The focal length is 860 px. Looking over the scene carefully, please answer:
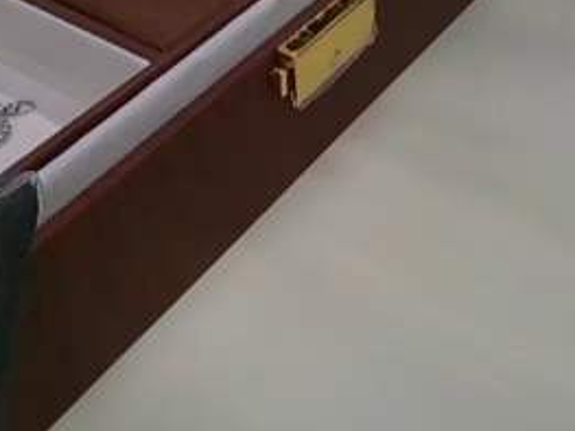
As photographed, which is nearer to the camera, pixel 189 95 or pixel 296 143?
pixel 189 95

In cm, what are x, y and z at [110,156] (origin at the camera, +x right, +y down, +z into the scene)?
(-3.4, -1.2, 16.6)

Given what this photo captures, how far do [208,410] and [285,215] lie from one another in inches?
2.28

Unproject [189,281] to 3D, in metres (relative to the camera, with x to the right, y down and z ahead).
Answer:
(-0.023, 0.015, 0.206)

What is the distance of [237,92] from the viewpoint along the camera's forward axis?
7.40 inches

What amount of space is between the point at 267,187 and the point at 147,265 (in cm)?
4.4

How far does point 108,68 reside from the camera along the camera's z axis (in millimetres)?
183

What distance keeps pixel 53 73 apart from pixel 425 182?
0.102m

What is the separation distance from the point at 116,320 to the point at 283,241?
5.2 centimetres

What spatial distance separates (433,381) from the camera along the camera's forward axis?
194 millimetres

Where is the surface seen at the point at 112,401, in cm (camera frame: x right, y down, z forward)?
(-3.8, 4.0, 19.2)

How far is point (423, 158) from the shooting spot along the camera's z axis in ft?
0.792

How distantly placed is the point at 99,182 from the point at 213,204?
0.132ft

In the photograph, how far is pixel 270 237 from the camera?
0.223m

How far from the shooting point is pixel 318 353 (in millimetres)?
199

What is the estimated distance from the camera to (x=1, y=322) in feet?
0.288

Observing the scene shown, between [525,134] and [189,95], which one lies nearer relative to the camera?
[189,95]

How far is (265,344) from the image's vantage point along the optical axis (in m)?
0.201

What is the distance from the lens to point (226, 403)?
0.191 m
